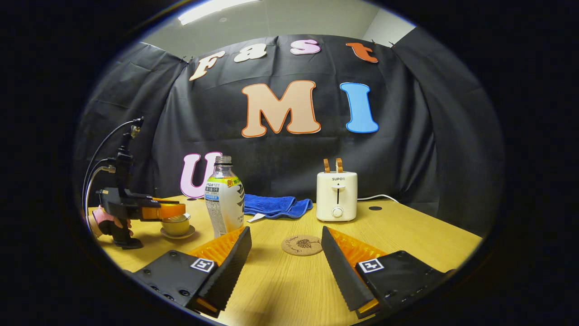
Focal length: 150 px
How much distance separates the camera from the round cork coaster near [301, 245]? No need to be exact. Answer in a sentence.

It's about 271 millimetres away.

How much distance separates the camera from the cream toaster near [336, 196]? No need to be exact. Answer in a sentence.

It's about 389 millimetres away.

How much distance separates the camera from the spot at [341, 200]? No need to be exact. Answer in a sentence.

It's about 384 millimetres away.

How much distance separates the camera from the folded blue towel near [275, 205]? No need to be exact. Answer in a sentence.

It's about 552 millimetres away.

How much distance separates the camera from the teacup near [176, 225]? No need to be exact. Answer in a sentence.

It's about 213 millimetres away.

